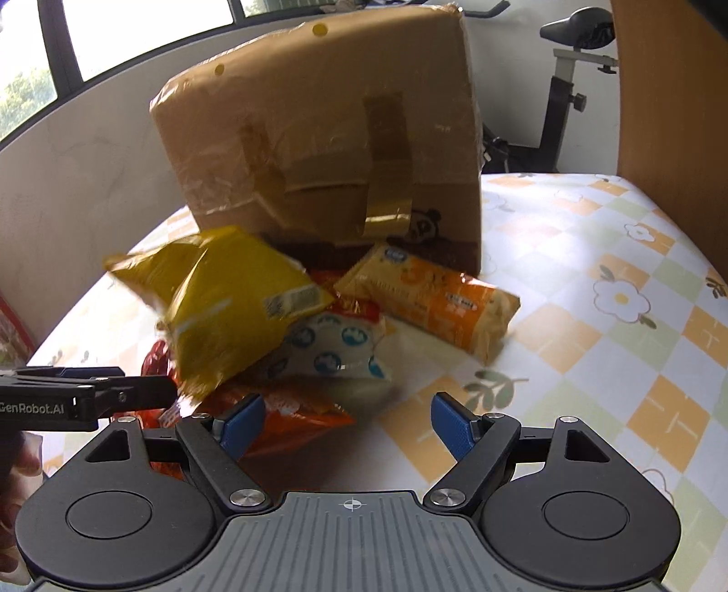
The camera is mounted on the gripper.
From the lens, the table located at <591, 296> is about 23.8 cm away.
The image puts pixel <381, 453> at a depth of 18.6 cm.
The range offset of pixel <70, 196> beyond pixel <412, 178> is 58.5 cm.
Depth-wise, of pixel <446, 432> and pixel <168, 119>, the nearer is pixel <446, 432>.
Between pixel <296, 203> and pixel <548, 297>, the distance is 22.7 cm.
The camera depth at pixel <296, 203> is 28.2 cm.
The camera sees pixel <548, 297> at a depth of 25.1 cm.
